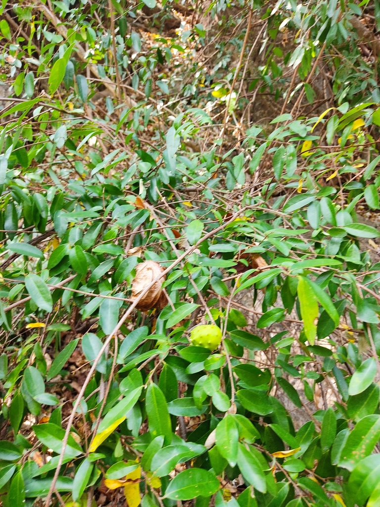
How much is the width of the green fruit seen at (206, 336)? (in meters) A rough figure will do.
roughly 0.04m

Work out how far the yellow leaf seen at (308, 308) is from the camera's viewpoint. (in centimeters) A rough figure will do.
roughly 35cm

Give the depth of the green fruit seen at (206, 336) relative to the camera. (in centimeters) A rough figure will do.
roughly 39cm

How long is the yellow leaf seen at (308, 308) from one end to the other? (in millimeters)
roughly 69mm

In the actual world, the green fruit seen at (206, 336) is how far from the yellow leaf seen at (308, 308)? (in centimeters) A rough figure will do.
roughly 12cm

